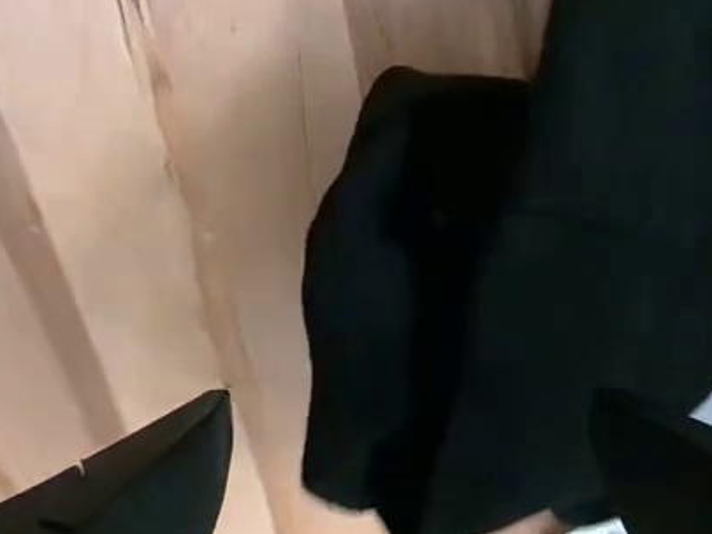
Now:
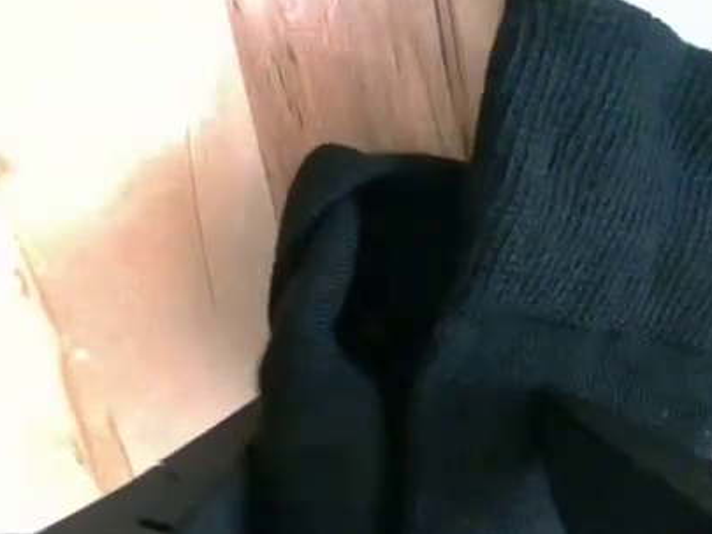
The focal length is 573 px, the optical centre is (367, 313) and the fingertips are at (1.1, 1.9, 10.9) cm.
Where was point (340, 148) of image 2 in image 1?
[407, 69]
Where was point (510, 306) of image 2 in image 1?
[566, 207]
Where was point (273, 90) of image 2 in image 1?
[368, 19]
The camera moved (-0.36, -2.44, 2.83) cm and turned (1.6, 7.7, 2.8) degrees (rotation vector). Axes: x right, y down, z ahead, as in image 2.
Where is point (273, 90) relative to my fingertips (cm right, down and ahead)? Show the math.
Match in image 1: (368, 19)
Lens distortion: small
Without the rotation = (368, 19) rotated by (-1.6, -7.7, -2.8) degrees = (277, 38)
Shift in y = 38 − 90 = -52 px
Pixels from centre = 38 − 313 = -275 px
Depth = (focal length × move down − pixels from centre × move ahead) ÷ shift = (573 × (-2.44) − (-275) × 2.83) ÷ (-52) = (-1398.12 − (-778.25)) ÷ (-52) = -619.87 ÷ (-52) = 11.9 cm
Right of the camera = (x − centre x) × depth ÷ focal length = (273 − 367) × 11.9 ÷ 573 = -2.0 cm
Down from the camera = (y − centre y) × depth ÷ focal length = (90 − 313) × 11.9 ÷ 573 = -4.6 cm
Offset = (right, down, depth) − fingertips = (-2.0, -4.6, 11.9) − (1.1, 1.9, 10.9) = (-3.1, -6.5, 1.0) cm
Between the fingers? no
